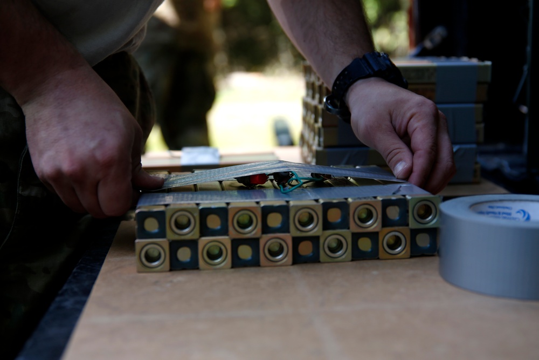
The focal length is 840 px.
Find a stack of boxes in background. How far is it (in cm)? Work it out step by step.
Location: (424, 81)
Edges: (301, 133), (487, 97)
Apparent size = √((487 - 301)² + (133 - 97)²) = 189 px
Actual size ≈ 22.3 cm
Distance = focal length × actual size / apparent size = 840 × 22.3 / 189 = 99.1 cm
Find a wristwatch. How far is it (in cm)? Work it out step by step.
Location: (359, 73)
Edges: (324, 105), (391, 60)
Apparent size = √((391 - 324)² + (105 - 60)²) = 81 px
Actual size ≈ 8.3 cm
Distance = focal length × actual size / apparent size = 840 × 8.3 / 81 = 86.1 cm
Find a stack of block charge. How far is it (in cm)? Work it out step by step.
Location: (284, 224)
Edges: (137, 231), (437, 218)
Apparent size = √((437 - 137)² + (231 - 218)²) = 300 px
Actual size ≈ 24.4 cm
Distance = focal length × actual size / apparent size = 840 × 24.4 / 300 = 68.3 cm
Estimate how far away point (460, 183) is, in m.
1.016
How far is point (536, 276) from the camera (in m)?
0.615
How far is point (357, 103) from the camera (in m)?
0.843
